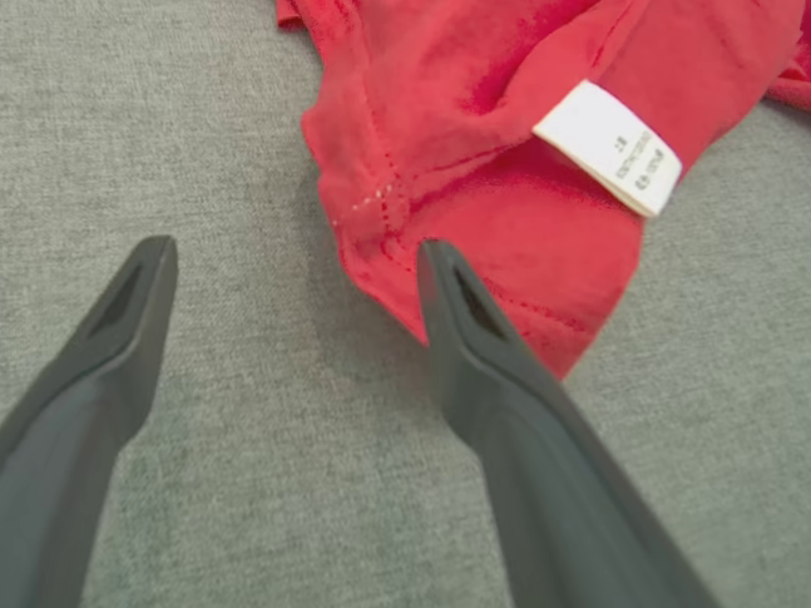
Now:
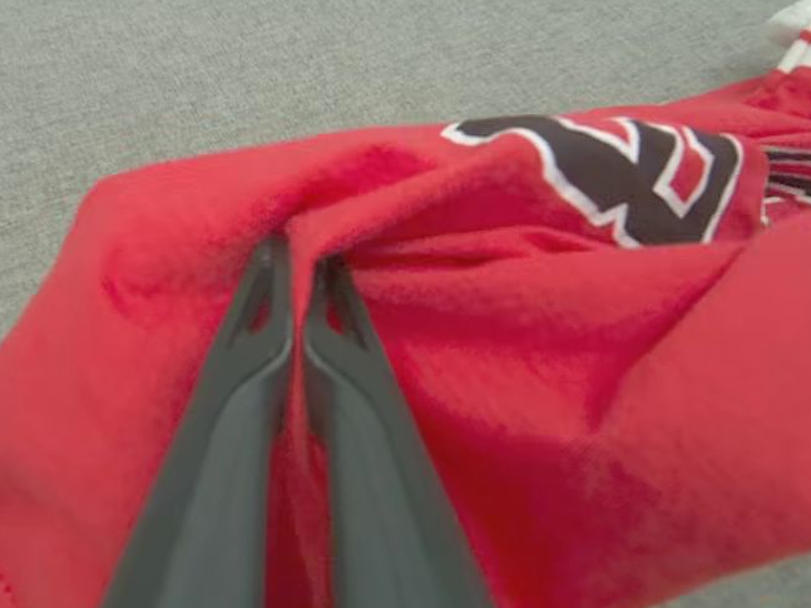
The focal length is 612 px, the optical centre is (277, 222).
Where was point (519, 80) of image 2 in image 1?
out of view
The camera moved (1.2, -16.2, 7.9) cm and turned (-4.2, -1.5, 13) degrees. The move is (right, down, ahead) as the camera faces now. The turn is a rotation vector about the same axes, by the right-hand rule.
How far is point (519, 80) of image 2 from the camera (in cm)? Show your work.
Same point in image 1: out of view, so can't triangulate
Estimated depth ≈ 21.7 cm
